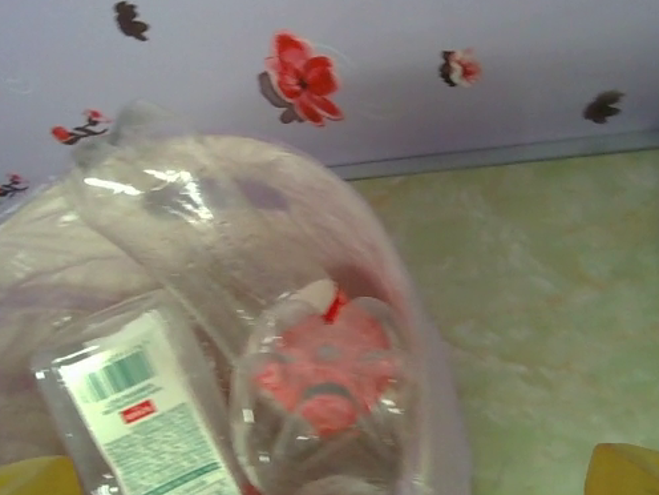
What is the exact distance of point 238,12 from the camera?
1.578ft

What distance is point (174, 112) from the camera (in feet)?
1.977

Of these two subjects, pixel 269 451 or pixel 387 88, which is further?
pixel 387 88

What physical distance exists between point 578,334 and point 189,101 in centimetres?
46.1

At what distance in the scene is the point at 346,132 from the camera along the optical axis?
58.9 centimetres

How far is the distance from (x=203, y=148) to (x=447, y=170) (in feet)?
1.231

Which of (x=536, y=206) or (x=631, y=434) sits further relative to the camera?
(x=536, y=206)

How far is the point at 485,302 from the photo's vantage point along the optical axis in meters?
0.469

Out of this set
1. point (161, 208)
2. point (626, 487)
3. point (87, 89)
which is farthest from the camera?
point (87, 89)

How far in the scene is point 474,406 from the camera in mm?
425

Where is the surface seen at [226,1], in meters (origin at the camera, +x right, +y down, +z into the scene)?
(-0.093, -0.221, 0.474)

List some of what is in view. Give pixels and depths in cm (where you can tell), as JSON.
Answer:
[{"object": "bin", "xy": [425, 354], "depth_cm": 15.3}, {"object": "white-labelled bottle", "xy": [152, 445], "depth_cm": 20.8}, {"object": "red-based bottle", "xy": [326, 365]}]

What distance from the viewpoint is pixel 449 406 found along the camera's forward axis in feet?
0.494

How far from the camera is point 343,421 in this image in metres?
0.205

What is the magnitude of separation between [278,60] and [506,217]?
0.272 m

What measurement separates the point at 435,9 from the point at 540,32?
9.3 centimetres

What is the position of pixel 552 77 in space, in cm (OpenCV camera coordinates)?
(20.6, -15.7, 48.8)

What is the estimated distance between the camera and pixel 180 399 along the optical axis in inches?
8.13
